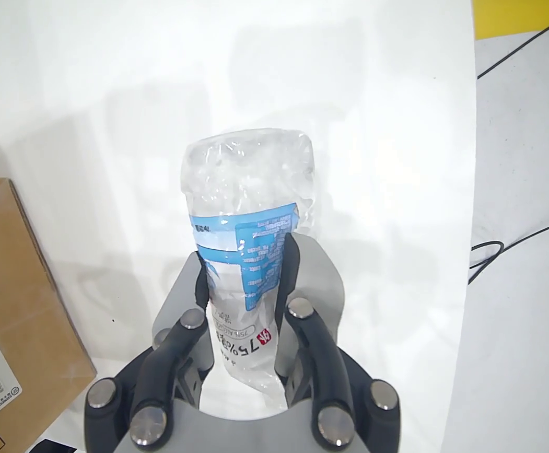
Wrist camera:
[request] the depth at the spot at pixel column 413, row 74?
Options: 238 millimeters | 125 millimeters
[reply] 125 millimeters
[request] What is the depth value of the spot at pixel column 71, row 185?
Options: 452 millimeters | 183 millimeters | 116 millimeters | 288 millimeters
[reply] 183 millimeters
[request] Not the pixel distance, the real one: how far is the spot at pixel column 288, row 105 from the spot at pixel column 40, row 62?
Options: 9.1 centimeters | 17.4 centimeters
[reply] 17.4 centimeters
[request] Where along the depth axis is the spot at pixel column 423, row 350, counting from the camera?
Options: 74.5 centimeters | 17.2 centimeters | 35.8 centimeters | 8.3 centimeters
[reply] 17.2 centimeters
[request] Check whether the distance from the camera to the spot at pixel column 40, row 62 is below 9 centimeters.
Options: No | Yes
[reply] No
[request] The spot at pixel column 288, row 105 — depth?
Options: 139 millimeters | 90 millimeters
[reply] 139 millimeters
